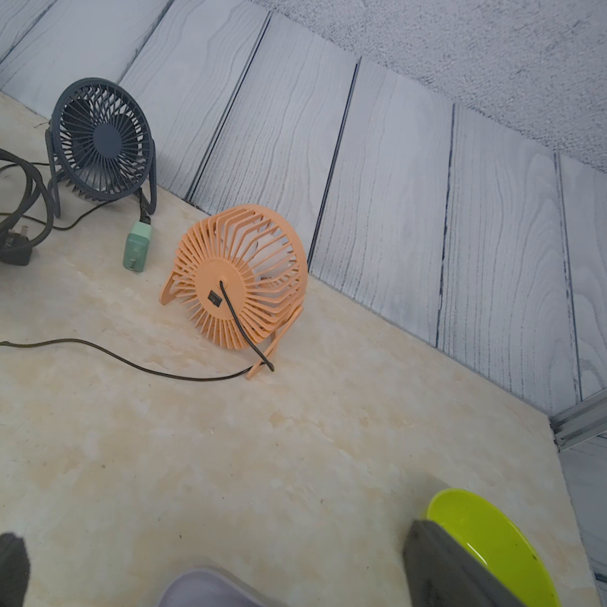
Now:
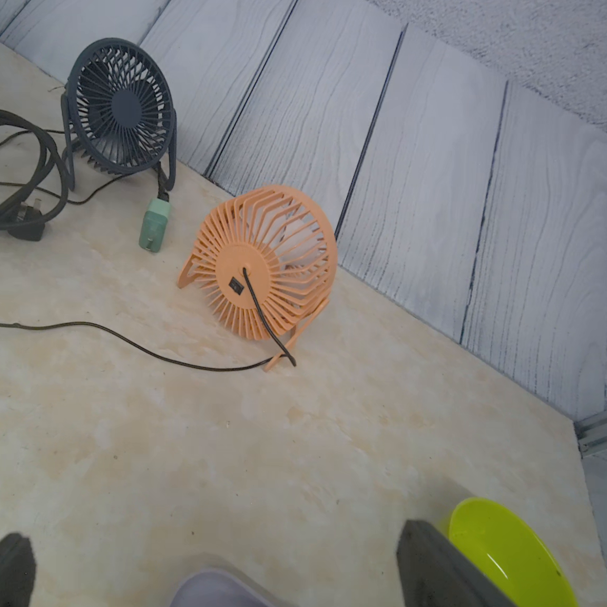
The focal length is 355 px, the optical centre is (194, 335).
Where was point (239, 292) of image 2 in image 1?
[217, 304]
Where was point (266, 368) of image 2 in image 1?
[248, 376]
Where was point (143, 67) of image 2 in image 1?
[121, 103]
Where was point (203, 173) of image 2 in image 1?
[183, 197]
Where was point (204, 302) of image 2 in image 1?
[186, 316]
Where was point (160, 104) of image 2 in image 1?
[139, 135]
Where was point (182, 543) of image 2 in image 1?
[170, 547]
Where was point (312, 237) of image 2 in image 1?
[282, 250]
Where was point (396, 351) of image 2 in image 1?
[374, 356]
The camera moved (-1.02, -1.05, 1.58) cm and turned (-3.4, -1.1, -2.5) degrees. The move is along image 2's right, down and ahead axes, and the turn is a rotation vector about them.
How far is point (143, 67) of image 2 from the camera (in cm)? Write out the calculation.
Same point in image 1: (121, 103)
Lens distortion: small, but non-square pixels can throw off triangulation
Depth ≈ 41.0 cm
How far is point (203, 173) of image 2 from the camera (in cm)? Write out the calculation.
Same point in image 1: (183, 197)
Lens distortion: small, but non-square pixels can throw off triangulation
Depth ≈ 56.9 cm
